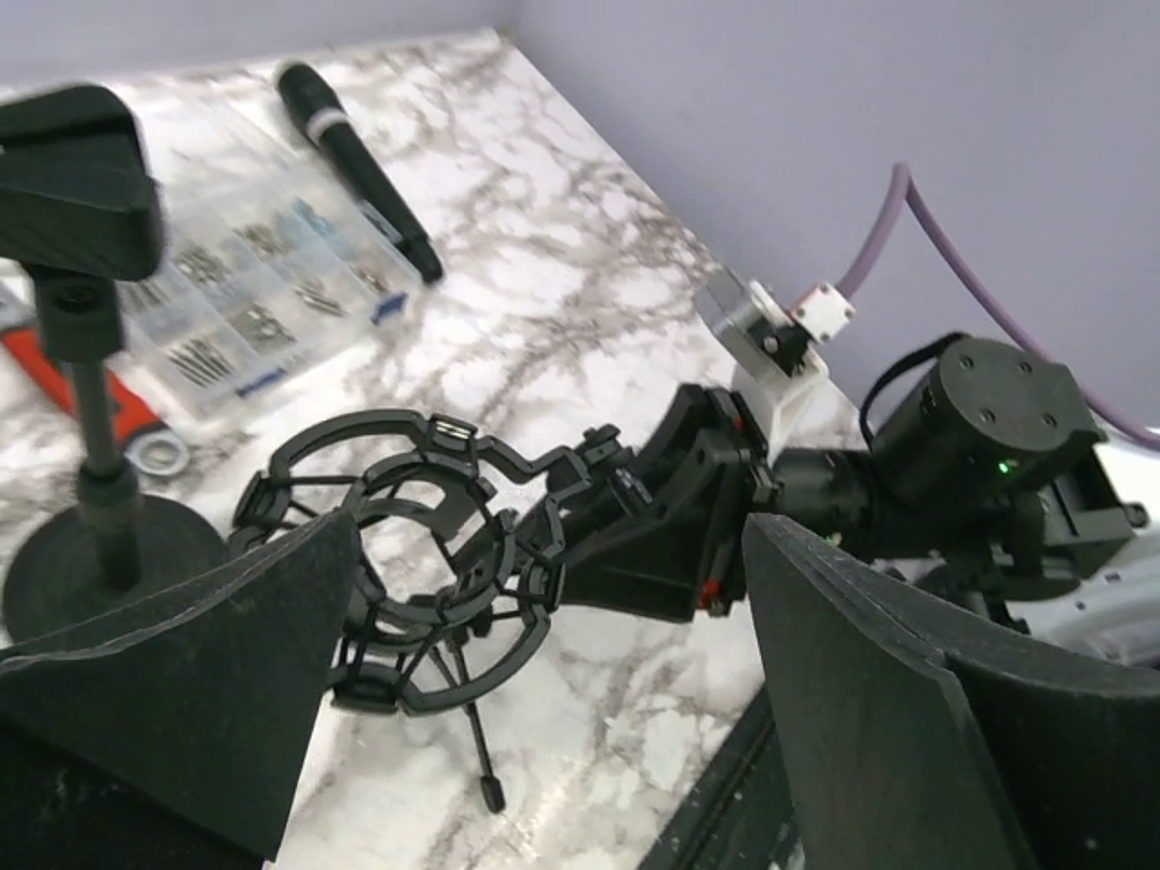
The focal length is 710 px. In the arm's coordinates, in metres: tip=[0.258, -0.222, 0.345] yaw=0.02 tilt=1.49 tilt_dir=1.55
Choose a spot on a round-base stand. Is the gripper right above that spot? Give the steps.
Round-base stand: pixel (55, 588)
Spot straight below the gripper: (320, 782)
Offset right in the image ≈ -0.154 m
Offset up in the image ≈ 0.079 m
Image right, in the arm's axes = (cos(yaw), sin(yaw)) = (cos(0.02), sin(0.02)) = (1.000, 0.020)
Image up, in the arm's axes = (-sin(yaw), cos(yaw)) = (-0.020, 1.000)
Move = offset right · image right + offset up · image up = -0.154 · (1.000, 0.020) + 0.079 · (-0.020, 1.000) = (-0.156, 0.076) m
Goal = tip + move = (0.258, -0.222) + (-0.156, 0.076) = (0.102, -0.146) m
Length of the move = √((-0.156)² + 0.076²) = 0.174 m
Lined up (within 0.02 m)? 0.174 ≥ 0.02, so no
